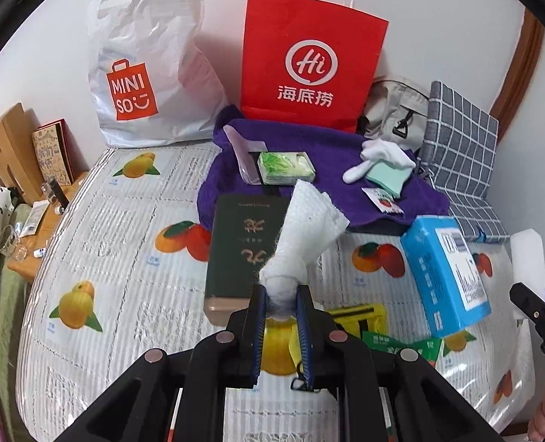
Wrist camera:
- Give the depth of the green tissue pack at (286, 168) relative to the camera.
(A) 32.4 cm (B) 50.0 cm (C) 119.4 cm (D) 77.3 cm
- A
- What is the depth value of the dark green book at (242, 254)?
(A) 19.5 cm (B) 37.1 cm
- A
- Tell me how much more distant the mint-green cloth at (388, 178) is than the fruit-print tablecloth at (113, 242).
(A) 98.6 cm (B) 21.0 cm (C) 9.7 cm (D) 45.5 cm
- C
